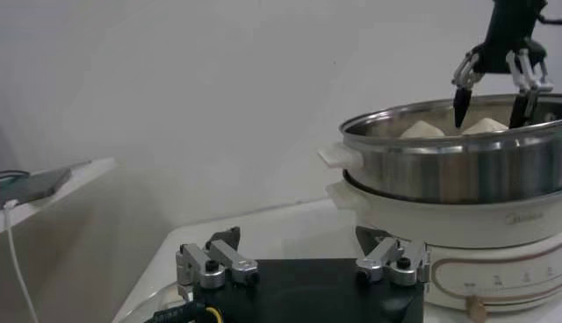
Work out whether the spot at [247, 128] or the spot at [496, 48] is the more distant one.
The spot at [247, 128]
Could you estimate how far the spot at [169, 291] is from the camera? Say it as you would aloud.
Four hundred eighty-six millimetres
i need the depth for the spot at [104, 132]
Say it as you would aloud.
Six hundred sixty millimetres
